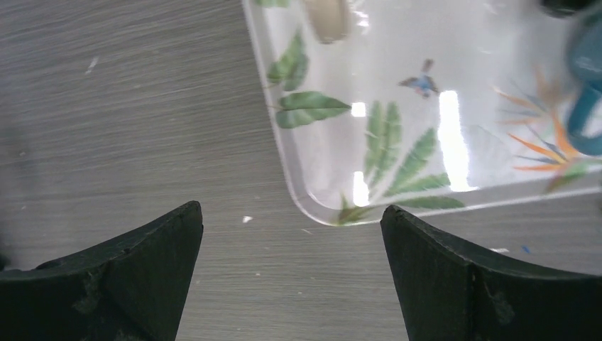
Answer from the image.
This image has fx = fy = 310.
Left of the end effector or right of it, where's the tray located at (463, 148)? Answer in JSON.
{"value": "right"}

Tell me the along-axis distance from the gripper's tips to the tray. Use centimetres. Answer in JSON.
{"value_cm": 9.9}

